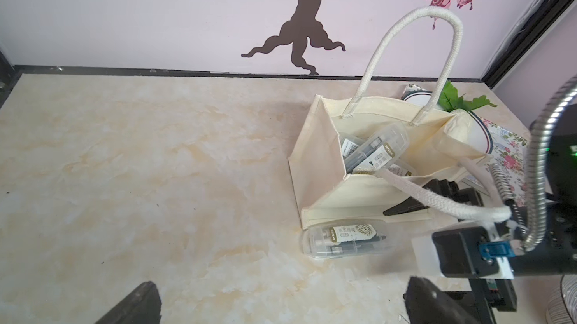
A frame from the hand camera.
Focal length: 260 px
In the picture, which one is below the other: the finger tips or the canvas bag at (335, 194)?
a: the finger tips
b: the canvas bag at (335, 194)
a
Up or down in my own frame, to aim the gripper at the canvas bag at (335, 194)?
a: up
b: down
b
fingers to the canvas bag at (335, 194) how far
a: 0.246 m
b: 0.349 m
a
